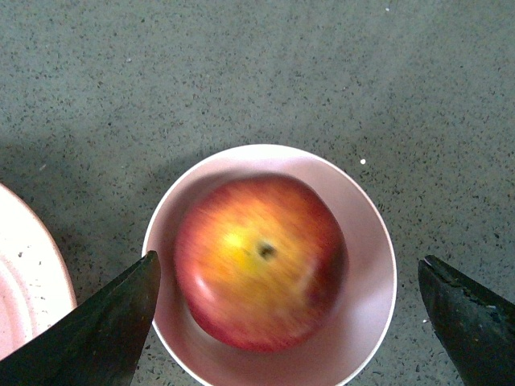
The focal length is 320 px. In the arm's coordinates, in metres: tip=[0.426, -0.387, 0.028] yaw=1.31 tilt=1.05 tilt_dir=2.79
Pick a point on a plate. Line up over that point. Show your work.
Plate: at (36, 289)
Going straight down, the gripper lands at: (275, 277)
Gap right in the image ≈ -0.105 m
Gap up in the image ≈ 0.006 m, after correcting for the viewing angle (in raw pixels, the point is below the landing spot)
Image right, in the arm's axes = (cos(yaw), sin(yaw)) = (cos(1.31), sin(1.31)) = (0.258, 0.966)
Image up, in the arm's axes = (-sin(yaw), cos(yaw)) = (-0.966, 0.258)
Move = gap right * image right + gap up * image up = -0.105 * (0.258, 0.966) + 0.006 * (-0.966, 0.258) = (-0.033, -0.100) m
Goal = tip + move = (0.426, -0.387) + (-0.033, -0.100) = (0.393, -0.487) m
Distance to move = sqrt((-0.033)^2 + (-0.100)^2) = 0.105 m
Lined up before the move (within 0.02 m)? 0.105 >= 0.02, so no
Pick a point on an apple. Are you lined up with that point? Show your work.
Apple: at (260, 253)
Going straight down, the gripper lands at: (275, 277)
Gap right in the image ≈ -0.005 m
Gap up in the image ≈ 0.008 m
Image right, in the arm's axes = (cos(yaw), sin(yaw)) = (cos(1.31), sin(1.31)) = (0.258, 0.966)
Image up, in the arm's axes = (-sin(yaw), cos(yaw)) = (-0.966, 0.258)
Move = gap right * image right + gap up * image up = -0.005 * (0.258, 0.966) + 0.008 * (-0.966, 0.258) = (-0.009, -0.003) m
Goal = tip + move = (0.426, -0.387) + (-0.009, -0.003) = (0.417, -0.390) m
Distance to move = sqrt((-0.009)^2 + (-0.003)^2) = 0.009 m
Lined up (within 0.02 m)? 0.009 < 0.02, so yes
